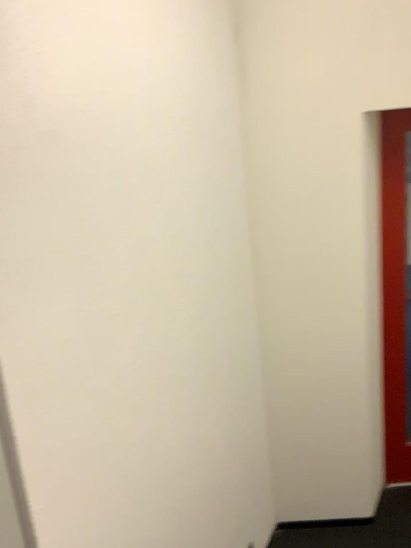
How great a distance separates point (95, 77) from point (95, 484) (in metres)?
1.09

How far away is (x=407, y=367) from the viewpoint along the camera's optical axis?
3655mm

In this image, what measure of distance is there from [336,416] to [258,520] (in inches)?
24.6

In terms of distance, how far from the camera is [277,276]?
10.4 ft

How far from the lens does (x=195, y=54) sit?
237cm

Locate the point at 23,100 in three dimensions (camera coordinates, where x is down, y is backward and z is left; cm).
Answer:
(-39, -158, 41)

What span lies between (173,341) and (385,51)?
151 centimetres

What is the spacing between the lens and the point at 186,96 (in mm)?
2319

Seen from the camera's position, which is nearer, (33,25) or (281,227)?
(33,25)

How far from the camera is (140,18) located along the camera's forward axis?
79.4 inches

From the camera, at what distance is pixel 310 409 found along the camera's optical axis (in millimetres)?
3401

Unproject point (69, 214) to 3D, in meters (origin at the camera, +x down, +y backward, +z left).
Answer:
(-0.15, -1.76, 0.34)

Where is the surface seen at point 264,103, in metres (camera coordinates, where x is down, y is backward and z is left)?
(-0.71, -2.92, -0.25)

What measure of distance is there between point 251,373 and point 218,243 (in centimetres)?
69

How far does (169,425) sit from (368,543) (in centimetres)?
168

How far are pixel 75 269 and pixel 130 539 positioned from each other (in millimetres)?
878

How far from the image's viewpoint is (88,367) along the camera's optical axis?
6.15 ft

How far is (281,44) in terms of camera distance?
2.85m

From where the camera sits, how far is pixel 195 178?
2.43 meters
